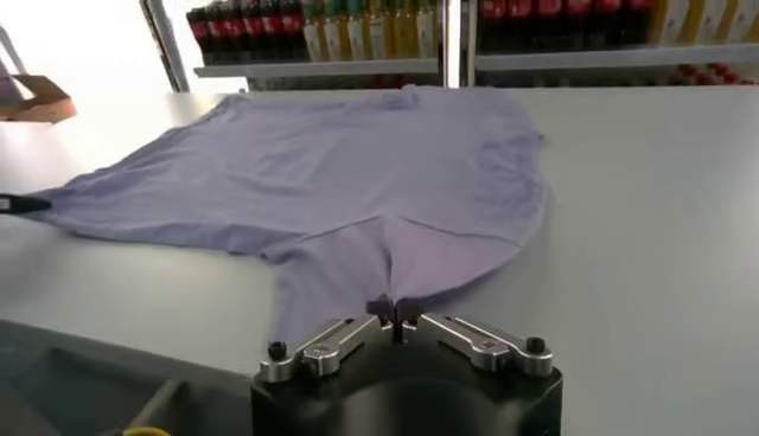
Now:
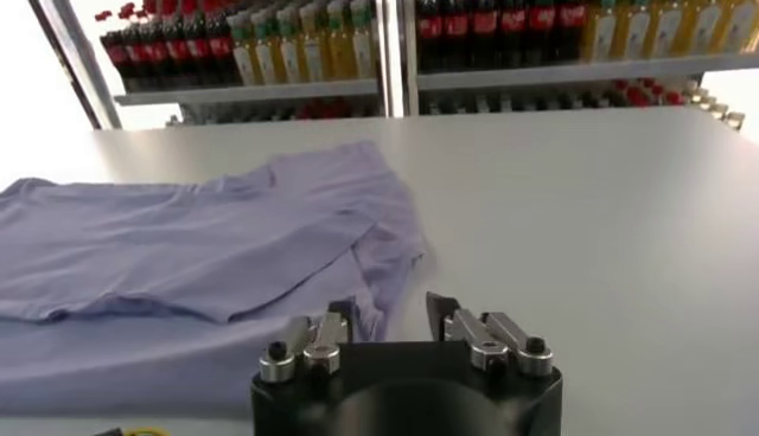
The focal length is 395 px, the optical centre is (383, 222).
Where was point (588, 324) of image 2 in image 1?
[629, 259]
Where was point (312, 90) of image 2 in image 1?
[374, 68]
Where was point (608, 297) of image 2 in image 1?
[650, 241]
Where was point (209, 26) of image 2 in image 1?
[283, 4]
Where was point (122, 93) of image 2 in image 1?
[201, 65]
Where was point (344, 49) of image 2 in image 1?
[407, 28]
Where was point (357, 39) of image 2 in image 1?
[421, 19]
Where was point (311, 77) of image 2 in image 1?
[374, 55]
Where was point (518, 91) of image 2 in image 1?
[578, 75]
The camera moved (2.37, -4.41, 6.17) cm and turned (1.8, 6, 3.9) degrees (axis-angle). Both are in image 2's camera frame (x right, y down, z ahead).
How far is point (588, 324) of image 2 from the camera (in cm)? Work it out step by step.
Match in image 1: (629, 259)
Lens distortion: small
Corrected for the turn = (629, 259) rotated by (-1.8, -6, -3.9) degrees = (578, 255)
Parallax in y = 255 - 324 = -69 px
Pixels from centre = 255 - 222 = 33 px
Depth = (focal length * move down - pixels from centre * move ahead) / parallax = (395 * (-4.41) - 33 * 6.17) / (-69) = (-1741.95 - 203.61) / (-69) = -1945.56 / (-69) = 28.2 cm
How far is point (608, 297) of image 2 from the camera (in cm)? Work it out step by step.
Match in image 1: (650, 241)
Lens distortion: small
Corrected for the turn = (650, 241) rotated by (-1.8, -6, -3.9) degrees = (595, 236)
Parallax in y = 236 - 297 = -61 px
Pixels from centre = 236 - 222 = 14 px
Depth = (focal length * move down - pixels from centre * move ahead) / parallax = (395 * (-4.41) - 14 * 6.17) / (-61) = (-1741.95 - 86.38) / (-61) = -1828.33 / (-61) = 30.0 cm
